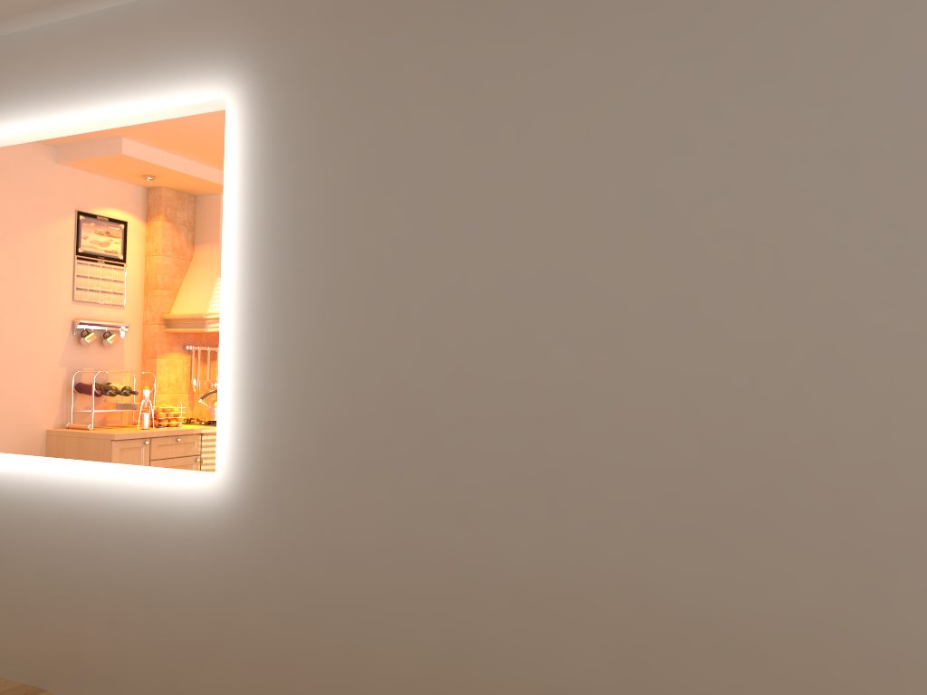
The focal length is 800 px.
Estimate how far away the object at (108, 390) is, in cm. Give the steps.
Opposite edges: (94, 389), (128, 389)
Actual span ≈ 22.8 cm
Span in pixels = 128 - 94 = 34 px
Depth = focal length × actual span / span in pixels = 800 × 22.8 / 34 = 536.5 cm
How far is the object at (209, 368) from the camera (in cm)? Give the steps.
Opposite edges: (210, 348), (208, 390)
Actual span ≈ 32.7 cm
Span in pixels = √((210 - 208)² + (390 - 348)²) = 42 px
Depth = focal length × actual span / span in pixels = 800 × 32.7 / 42 = 622.9 cm
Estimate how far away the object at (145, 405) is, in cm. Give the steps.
Opposite edges: (147, 387), (144, 429)
Actual span ≈ 27.9 cm
Span in pixels = √((147 - 144)² + (429 - 387)²) = 42 px
Depth = focal length × actual span / span in pixels = 800 × 27.9 / 42 = 531.4 cm
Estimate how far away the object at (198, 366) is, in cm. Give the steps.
Opposite edges: (199, 347), (198, 390)
Actual span ≈ 32.8 cm
Span in pixels = √((199 - 198)² + (390 - 347)²) = 43 px
Depth = focal length × actual span / span in pixels = 800 × 32.8 / 43 = 610.2 cm
